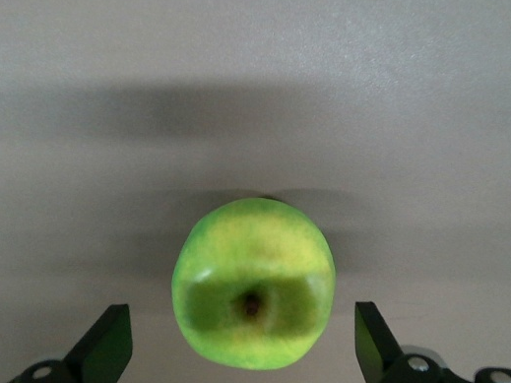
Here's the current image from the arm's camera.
planar TCP move to the apple at [254, 284] (cm; count right and up as positive) = (0.5, 1.3)
